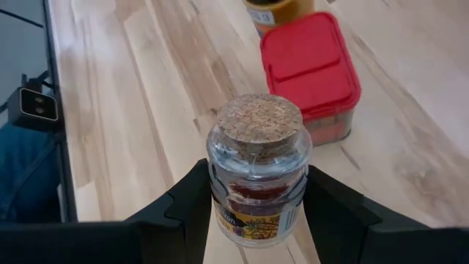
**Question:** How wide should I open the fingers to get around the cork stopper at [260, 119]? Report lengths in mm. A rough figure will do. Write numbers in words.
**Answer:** Twenty-seven millimetres.

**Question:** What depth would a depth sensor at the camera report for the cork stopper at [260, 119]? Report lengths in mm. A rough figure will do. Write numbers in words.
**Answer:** Eighty-one millimetres.

